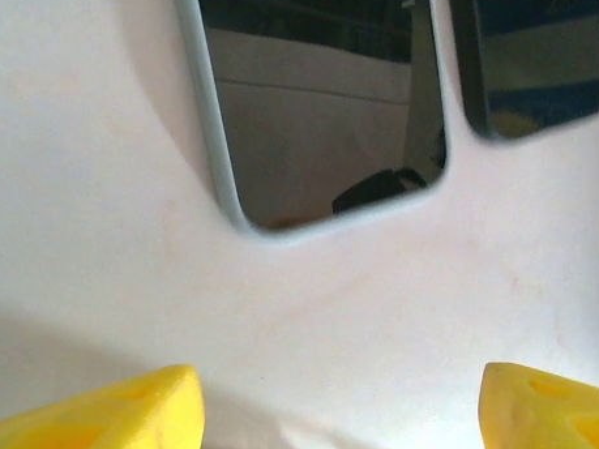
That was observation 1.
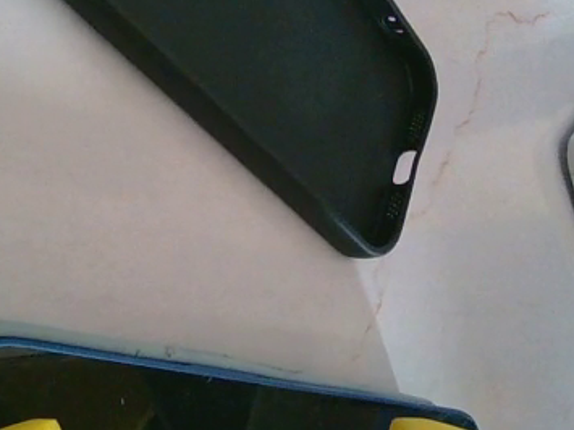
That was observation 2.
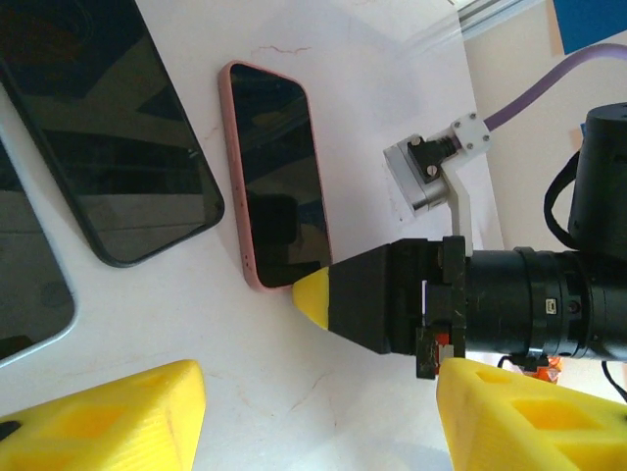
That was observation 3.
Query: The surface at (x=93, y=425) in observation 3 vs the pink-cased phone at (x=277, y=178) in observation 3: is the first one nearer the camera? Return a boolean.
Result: true
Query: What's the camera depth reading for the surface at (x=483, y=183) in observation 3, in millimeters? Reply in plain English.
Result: The distance from the camera to the surface at (x=483, y=183) in observation 3 is 586 millimeters.
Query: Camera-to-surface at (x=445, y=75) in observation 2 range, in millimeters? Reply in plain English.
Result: The surface at (x=445, y=75) in observation 2 has a depth from the camera of 230 millimeters.
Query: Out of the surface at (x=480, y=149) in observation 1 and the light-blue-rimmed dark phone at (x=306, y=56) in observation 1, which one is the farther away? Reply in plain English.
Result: Out of the surface at (x=480, y=149) in observation 1 and the light-blue-rimmed dark phone at (x=306, y=56) in observation 1, the one further from the camera is the surface at (x=480, y=149) in observation 1.
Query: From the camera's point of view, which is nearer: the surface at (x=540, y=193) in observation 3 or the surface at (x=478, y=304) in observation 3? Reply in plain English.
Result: Depth-wise, of the surface at (x=540, y=193) in observation 3 and the surface at (x=478, y=304) in observation 3, the nearer is the surface at (x=478, y=304) in observation 3.
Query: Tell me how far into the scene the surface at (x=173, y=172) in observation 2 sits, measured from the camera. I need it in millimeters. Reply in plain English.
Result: The estimated depth of the surface at (x=173, y=172) in observation 2 from the camera is 134 millimeters.
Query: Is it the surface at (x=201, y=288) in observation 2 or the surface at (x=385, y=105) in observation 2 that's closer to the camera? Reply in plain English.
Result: The nearer to the camera, of the surface at (x=201, y=288) in observation 2 and the surface at (x=385, y=105) in observation 2, is the surface at (x=201, y=288) in observation 2.
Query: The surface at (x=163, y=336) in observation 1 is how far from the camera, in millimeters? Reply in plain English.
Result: Relative to the camera, the surface at (x=163, y=336) in observation 1 sits at a depth of 133 millimeters.
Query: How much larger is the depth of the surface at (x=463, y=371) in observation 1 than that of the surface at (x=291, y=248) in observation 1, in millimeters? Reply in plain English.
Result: The surface at (x=463, y=371) in observation 1 is more remote from the camera than the surface at (x=291, y=248) in observation 1 by 39 millimeters.
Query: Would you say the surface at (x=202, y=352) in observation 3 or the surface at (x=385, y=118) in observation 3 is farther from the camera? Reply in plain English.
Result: Between the surface at (x=202, y=352) in observation 3 and the surface at (x=385, y=118) in observation 3, the more distant from the lens is the surface at (x=385, y=118) in observation 3.
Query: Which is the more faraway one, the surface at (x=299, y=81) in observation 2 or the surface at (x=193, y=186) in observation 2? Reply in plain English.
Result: Of the surface at (x=299, y=81) in observation 2 and the surface at (x=193, y=186) in observation 2, the one sitting further away is the surface at (x=299, y=81) in observation 2.
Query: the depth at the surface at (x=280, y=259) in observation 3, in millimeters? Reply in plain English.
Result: The camera sees the surface at (x=280, y=259) in observation 3 at a depth of 249 millimeters.
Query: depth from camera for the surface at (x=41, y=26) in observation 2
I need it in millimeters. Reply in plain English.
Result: From where the picture was taken, the surface at (x=41, y=26) in observation 2 is about 114 millimeters away.
